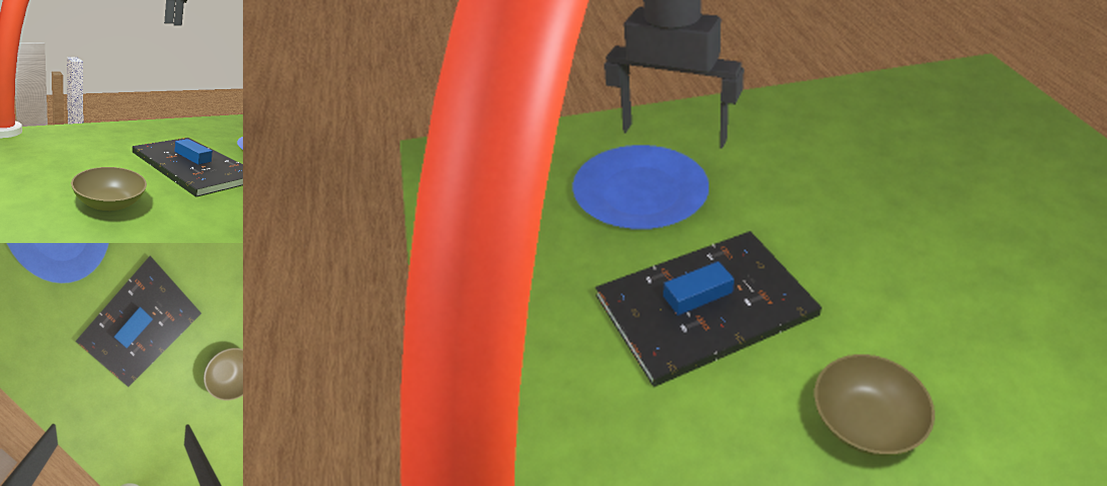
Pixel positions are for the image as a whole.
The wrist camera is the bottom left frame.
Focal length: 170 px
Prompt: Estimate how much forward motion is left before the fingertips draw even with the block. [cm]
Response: 24.4 centimeters.

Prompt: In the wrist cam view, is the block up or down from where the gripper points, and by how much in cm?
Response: 6.7 centimeters up.

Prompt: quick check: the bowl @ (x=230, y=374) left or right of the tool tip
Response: Right.

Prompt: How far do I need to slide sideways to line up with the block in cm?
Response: 0.6 centimeters to the right.

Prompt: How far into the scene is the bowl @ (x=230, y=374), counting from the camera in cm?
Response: 41.2 centimeters.

